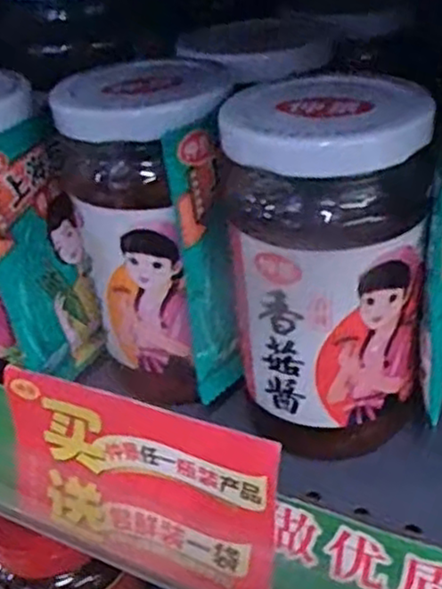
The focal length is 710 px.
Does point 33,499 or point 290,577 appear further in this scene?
point 33,499

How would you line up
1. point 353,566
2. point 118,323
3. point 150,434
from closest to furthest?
point 353,566 < point 150,434 < point 118,323

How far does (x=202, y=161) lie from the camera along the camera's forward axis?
0.718 feet

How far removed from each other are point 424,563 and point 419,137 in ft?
0.384

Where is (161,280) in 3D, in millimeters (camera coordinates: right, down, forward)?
(-20, -5, 241)

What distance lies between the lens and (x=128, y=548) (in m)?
0.252

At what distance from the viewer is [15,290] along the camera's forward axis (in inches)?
9.61

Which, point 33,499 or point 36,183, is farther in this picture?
point 33,499

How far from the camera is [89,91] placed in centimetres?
23.2

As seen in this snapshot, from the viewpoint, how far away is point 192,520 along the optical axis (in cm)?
23.4

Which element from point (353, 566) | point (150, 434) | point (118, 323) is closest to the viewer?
point (353, 566)

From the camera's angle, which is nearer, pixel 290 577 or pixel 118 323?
pixel 290 577

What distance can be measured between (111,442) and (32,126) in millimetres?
109

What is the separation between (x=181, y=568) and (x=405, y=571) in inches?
3.22

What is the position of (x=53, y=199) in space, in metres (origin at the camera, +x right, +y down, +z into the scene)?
(-0.059, -0.033, 0.256)

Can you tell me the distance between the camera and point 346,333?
0.208 metres

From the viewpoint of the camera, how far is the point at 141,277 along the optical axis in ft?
0.794

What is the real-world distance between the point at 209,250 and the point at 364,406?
2.78 inches

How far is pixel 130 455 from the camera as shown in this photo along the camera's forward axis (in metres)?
0.241

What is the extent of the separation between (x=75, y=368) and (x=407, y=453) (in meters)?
0.133

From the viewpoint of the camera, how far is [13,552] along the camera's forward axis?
0.377 metres

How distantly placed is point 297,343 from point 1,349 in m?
0.117

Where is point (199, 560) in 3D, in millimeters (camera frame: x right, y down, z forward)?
(-8, 91, 236)
